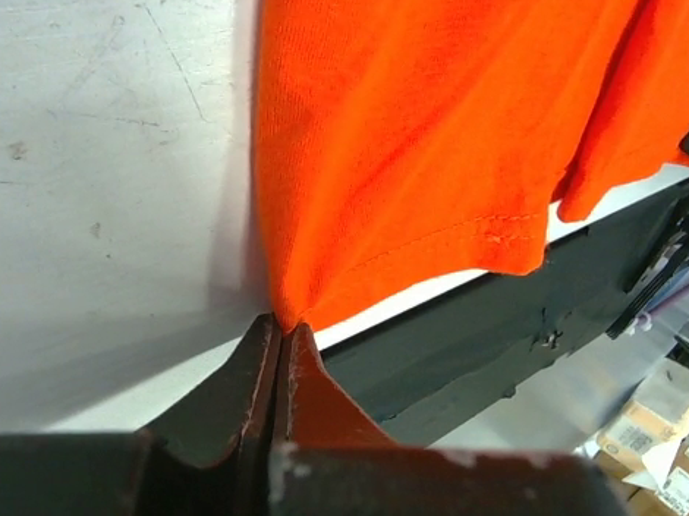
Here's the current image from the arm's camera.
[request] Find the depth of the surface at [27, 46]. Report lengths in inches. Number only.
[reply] 2.9
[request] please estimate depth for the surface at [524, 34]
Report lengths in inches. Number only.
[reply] 5.7
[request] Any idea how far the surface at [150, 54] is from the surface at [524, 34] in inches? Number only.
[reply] 3.8
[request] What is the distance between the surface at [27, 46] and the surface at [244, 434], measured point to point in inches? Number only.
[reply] 2.3
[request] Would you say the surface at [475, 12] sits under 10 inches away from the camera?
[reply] yes
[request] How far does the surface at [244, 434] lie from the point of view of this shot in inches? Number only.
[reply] 2.9
